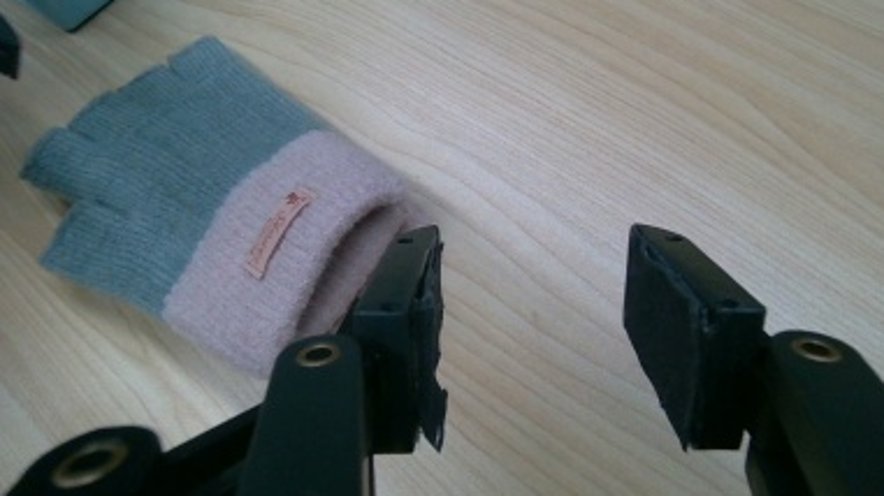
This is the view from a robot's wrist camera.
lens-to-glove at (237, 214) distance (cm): 16.7
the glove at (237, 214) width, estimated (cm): 10.2
